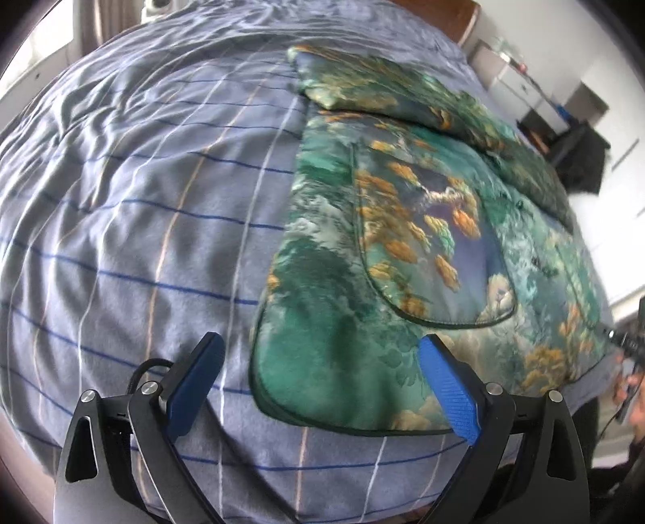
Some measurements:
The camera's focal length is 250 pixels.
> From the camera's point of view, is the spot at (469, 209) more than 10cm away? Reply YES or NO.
YES
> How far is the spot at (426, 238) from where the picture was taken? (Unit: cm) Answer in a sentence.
I'd say 15.3cm.
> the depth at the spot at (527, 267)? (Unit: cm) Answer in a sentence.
Its depth is about 17.2cm.
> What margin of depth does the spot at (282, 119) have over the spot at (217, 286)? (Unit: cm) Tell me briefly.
Looks like 7.9cm.
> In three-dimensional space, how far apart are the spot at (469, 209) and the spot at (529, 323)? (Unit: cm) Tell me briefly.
About 11.1cm.
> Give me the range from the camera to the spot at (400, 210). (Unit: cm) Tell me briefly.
15.9cm.
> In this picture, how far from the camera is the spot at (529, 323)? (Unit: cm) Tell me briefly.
14.7cm, roughly.
